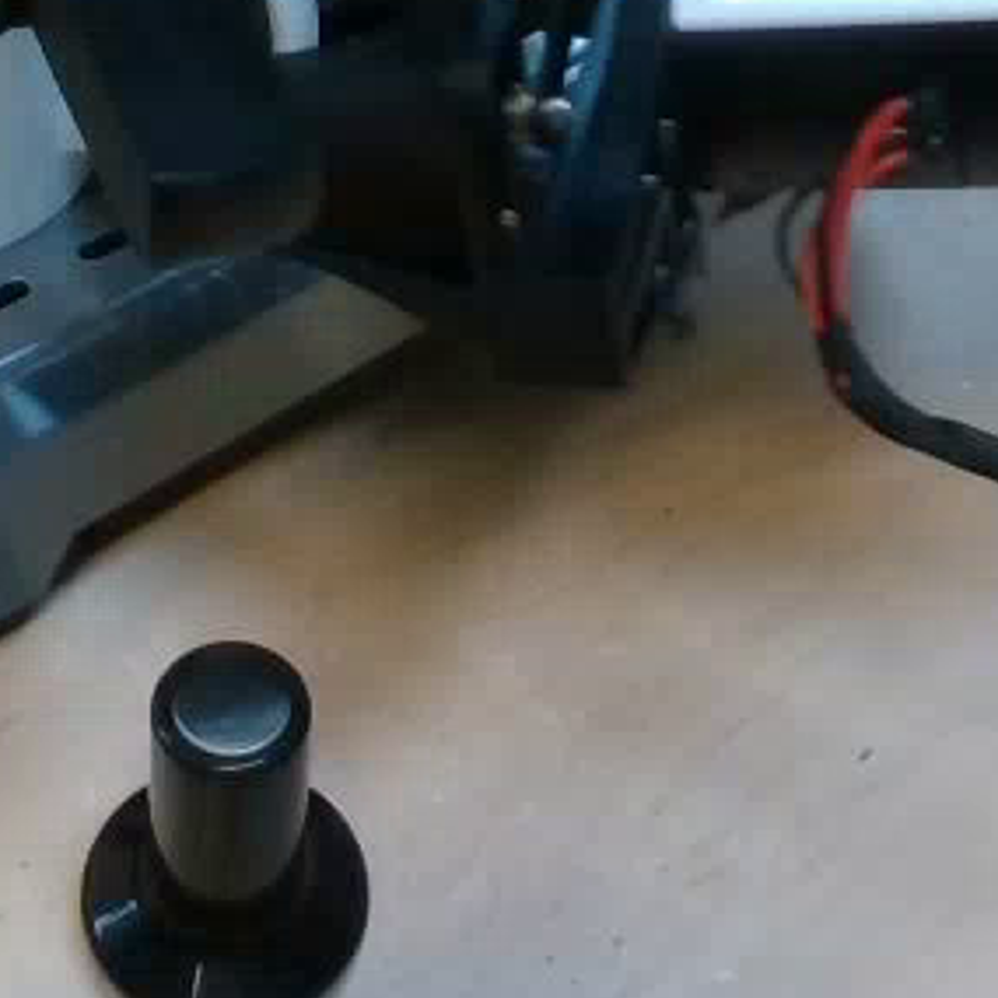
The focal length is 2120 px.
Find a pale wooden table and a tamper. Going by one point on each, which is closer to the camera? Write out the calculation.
Pale wooden table: pixel (733, 656), depth ≈ 41.9 cm
Tamper: pixel (229, 849), depth ≈ 33.6 cm
Comparison: 33.6 < 41.9
Closer to the camera: tamper
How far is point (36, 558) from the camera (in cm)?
39.3
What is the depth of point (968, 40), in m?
0.31
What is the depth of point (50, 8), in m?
0.24
